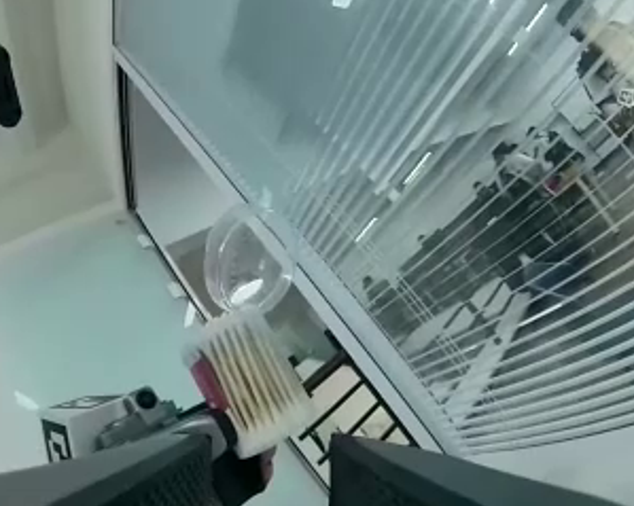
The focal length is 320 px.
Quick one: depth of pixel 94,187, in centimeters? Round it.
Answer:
about 175 cm
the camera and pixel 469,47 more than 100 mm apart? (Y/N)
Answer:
Y
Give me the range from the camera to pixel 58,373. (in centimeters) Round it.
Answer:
about 107 cm
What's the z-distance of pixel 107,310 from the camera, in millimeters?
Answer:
about 1302 mm
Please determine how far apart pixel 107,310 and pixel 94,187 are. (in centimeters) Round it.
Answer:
about 94 cm
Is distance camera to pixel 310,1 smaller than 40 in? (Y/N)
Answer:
Y
